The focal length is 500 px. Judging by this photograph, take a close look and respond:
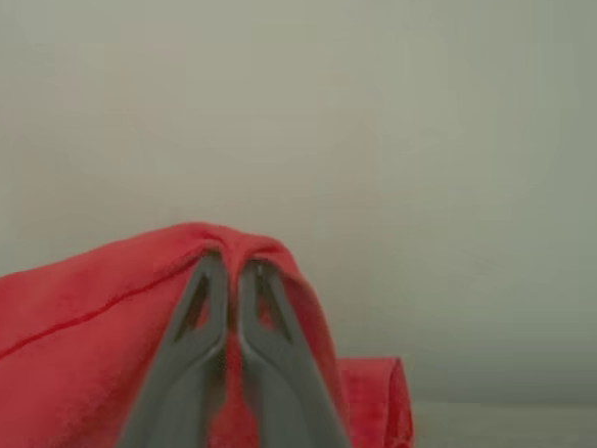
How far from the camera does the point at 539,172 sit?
0.266m

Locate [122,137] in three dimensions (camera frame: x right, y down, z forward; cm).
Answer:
(-10.2, -5.0, 27.9)

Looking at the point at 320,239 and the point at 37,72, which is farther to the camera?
the point at 320,239

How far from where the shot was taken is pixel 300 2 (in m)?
0.227

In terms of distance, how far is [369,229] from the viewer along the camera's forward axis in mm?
299

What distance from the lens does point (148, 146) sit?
281mm

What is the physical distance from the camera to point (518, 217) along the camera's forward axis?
284 mm

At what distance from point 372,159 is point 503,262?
103 mm

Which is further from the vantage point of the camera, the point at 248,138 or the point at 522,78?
the point at 248,138

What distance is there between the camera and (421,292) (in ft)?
1.066

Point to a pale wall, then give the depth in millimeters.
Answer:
(251, 1), 228 millimeters

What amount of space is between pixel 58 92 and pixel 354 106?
16.3cm

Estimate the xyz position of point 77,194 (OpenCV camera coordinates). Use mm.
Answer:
(-142, -18, 308)

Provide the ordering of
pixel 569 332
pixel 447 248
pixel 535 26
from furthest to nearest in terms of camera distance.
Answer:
1. pixel 569 332
2. pixel 447 248
3. pixel 535 26

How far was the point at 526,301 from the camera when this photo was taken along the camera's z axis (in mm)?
319

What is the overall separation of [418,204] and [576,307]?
0.404 ft

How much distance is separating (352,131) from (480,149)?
6.5cm

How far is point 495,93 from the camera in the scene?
0.799 feet
